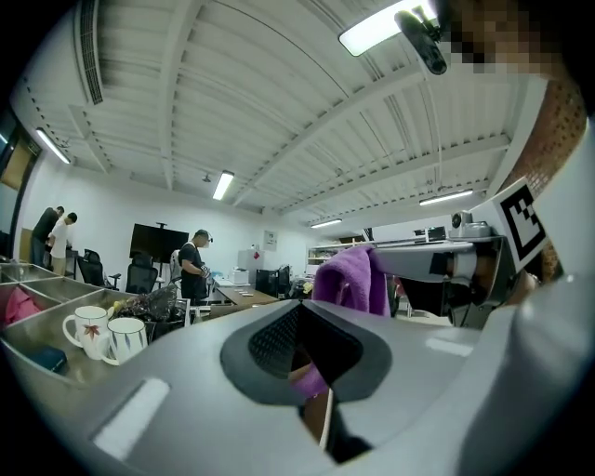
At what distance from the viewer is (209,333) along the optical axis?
2.24 inches

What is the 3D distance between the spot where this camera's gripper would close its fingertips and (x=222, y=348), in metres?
0.07

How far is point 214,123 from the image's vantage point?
4.994ft

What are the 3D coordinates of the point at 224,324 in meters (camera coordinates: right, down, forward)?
(-0.042, 0.055, 0.066)

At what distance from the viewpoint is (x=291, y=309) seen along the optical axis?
0.09 m

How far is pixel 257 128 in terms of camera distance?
5.677 feet

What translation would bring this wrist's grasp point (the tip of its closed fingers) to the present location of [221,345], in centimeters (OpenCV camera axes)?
(-4.5, 0.2, -5.9)

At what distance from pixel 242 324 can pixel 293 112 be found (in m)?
2.17

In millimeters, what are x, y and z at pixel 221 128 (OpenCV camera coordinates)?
(-1118, -1469, 1636)

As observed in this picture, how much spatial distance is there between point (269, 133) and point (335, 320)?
7.687 feet

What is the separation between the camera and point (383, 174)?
8.128 ft

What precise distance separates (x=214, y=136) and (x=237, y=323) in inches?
100.64

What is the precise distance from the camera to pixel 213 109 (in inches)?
51.85

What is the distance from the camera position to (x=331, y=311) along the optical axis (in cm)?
8.5

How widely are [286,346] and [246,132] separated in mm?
2395

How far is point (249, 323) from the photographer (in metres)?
0.07

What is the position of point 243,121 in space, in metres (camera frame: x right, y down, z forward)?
(-0.765, -1.497, 1.585)

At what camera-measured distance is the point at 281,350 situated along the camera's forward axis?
78 millimetres

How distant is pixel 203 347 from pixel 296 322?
66 millimetres
